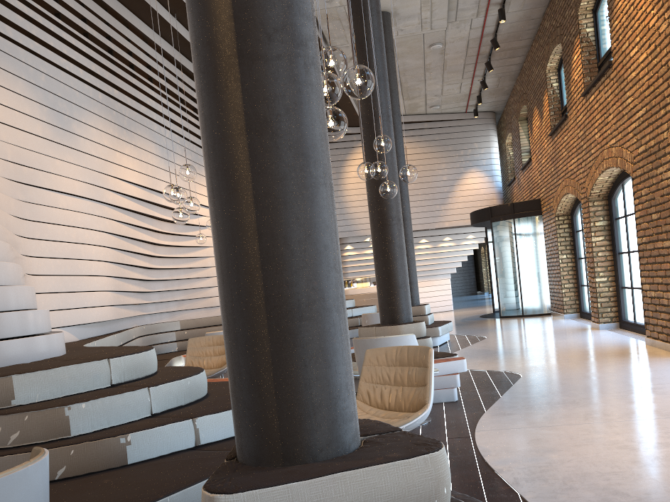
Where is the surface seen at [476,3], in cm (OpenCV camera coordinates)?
(262, -455, 1209)

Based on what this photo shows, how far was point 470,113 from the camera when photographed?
19.8m

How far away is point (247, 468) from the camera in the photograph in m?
1.68

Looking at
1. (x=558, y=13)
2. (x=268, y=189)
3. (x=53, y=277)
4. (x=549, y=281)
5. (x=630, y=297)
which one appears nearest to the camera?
(x=268, y=189)

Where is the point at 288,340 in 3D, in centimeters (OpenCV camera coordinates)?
(-13, 24, 170)

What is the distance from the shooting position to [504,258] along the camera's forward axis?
50.4ft

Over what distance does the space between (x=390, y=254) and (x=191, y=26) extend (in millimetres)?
5308

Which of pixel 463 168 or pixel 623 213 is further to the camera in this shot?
pixel 463 168

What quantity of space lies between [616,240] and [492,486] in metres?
8.12

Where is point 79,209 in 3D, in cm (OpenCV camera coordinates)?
(-289, -46, 716)

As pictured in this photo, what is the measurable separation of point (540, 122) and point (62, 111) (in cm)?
1057

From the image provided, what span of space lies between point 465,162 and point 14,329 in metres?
17.1

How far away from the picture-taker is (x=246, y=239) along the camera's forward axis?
1724 mm

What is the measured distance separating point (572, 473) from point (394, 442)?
2.10 m

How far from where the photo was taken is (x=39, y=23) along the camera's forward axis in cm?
699

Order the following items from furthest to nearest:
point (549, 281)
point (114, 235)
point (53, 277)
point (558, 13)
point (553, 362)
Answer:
point (549, 281) → point (558, 13) → point (114, 235) → point (553, 362) → point (53, 277)

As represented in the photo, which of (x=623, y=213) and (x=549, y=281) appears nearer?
(x=623, y=213)

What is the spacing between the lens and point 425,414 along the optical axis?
11.7ft

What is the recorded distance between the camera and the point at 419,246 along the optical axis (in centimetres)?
2042

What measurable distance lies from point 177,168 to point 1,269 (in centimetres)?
597

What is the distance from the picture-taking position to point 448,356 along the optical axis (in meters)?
6.45

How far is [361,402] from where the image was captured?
4001 millimetres
